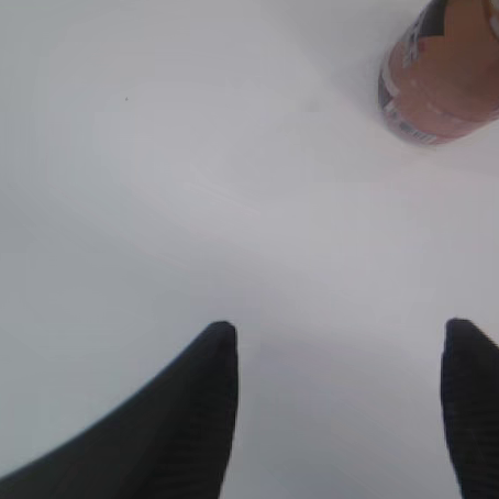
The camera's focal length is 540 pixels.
**Question:** Does reaching the coffee @ (496, 54) mean moving the hand left or right? Answer in JSON.
**Answer:** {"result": "right"}

**Question:** how far ahead along the gripper direction is the coffee @ (496, 54)
Measure in cm. Round it. Answer in JSON.
**Answer:** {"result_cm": 9}

